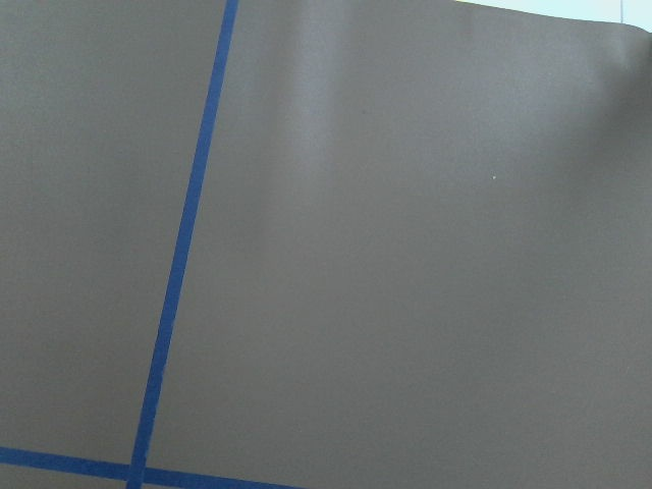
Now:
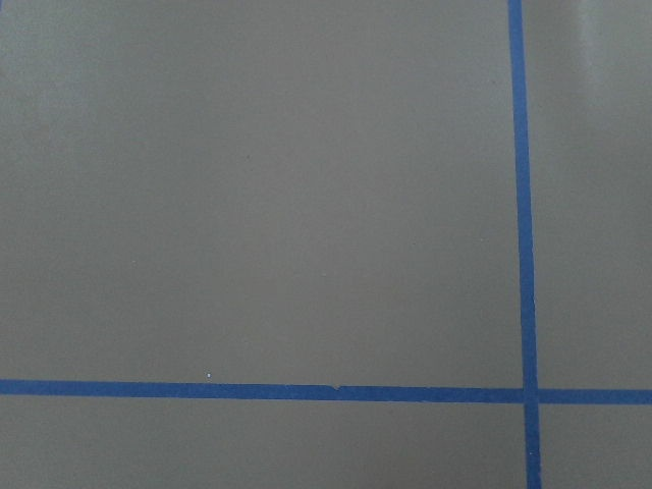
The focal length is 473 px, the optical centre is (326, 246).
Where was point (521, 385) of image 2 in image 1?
[128, 461]
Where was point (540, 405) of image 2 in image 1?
[143, 484]
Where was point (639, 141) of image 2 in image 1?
[306, 229]
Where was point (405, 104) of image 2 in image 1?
[85, 163]
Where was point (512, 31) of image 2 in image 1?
[208, 108]
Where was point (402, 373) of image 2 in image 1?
[10, 433]
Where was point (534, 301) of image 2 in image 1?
[163, 375]
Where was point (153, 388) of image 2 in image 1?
out of view
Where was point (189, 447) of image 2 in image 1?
out of view
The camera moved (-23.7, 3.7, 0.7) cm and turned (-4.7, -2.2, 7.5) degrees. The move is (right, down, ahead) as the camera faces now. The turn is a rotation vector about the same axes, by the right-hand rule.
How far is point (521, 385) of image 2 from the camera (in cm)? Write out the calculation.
Match in image 1: (128, 461)
Lens distortion: small
Corrected for the turn = (128, 461) rotated by (4.7, 2.2, -7.5) degrees = (181, 435)
Disparity in x = 181 - 521 = -340 px
Pixels from centre = 181 - 326 = -145 px
Depth = (focal length × move right - pixels from centre × move ahead) / disparity = (473 × (-23.7) - (-145) × 0.7) / (-340) = (-11210.1 - (-101.5)) / (-340) = -11108.6 / (-340) = 32.7 cm
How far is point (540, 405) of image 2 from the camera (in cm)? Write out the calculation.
Match in image 1: (143, 484)
Lens distortion: small
Corrected for the turn = (143, 484) rotated by (4.7, 2.2, -7.5) degrees = (198, 454)
Disparity in x = 198 - 540 = -342 px
Pixels from centre = 198 - 326 = -128 px
Depth = (focal length × move right - pixels from centre × move ahead) / disparity = (473 × (-23.7) - (-128) × 0.7) / (-342) = (-11210.1 - (-89.6)) / (-342) = -11120.5 / (-342) = 32.5 cm
